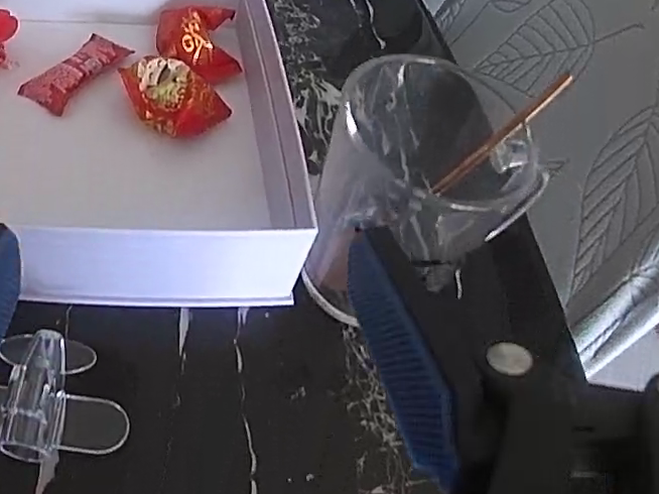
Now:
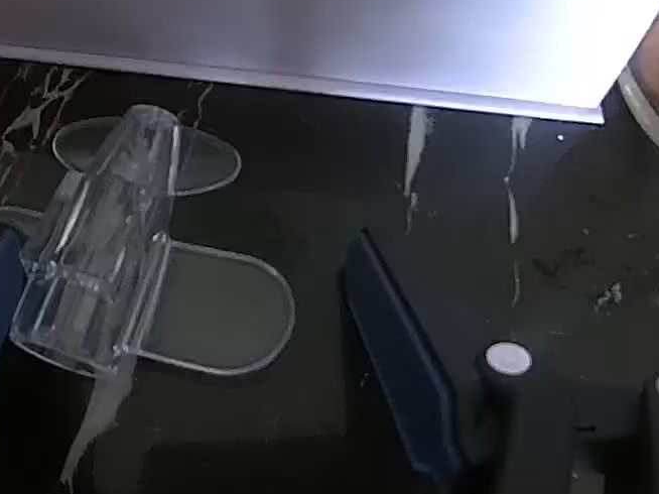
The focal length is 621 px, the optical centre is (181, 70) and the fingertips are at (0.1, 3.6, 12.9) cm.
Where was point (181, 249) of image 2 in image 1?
[71, 399]
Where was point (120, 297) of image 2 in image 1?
[46, 419]
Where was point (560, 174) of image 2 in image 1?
[267, 334]
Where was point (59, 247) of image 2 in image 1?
[15, 400]
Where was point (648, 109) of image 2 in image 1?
[319, 295]
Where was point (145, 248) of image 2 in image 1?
[54, 398]
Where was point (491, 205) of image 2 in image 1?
[228, 354]
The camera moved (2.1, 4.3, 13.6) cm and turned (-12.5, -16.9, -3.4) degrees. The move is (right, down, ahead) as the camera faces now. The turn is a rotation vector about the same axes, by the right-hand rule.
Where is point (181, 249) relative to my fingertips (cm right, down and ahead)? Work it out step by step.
In image 1: (71, 399)
Lens distortion: too large to triangulate
Depth ≈ 13.2 cm
Right of the camera = (x − centre x) × depth ÷ focal length = (181 − 181) × 13.2 ÷ 621 = 0.0 cm
Down from the camera = (y − centre y) × depth ÷ focal length = (249 − 70) × 13.2 ÷ 621 = 3.8 cm
From the fingertips = (right, down, depth) − fingertips = (0.0, 3.8, 13.2) − (0.1, 3.6, 12.9) = (-0.1, 0.2, 0.3) cm
Is that point where the fingertips would close? yes
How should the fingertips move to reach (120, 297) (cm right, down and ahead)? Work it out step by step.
In image 1: (46, 419)
Lens distortion: too large to triangulate
Depth ≈ 11.3 cm
Right of the camera ≈ -1.2 cm
Down from the camera ≈ 4.4 cm
From the fingertips = (right, down, depth) − fingertips = (-1.2, 4.4, 11.3) − (0.1, 3.6, 12.9) = (-1.3, 0.8, -1.6) cm
Is that point where the fingertips would close? yes
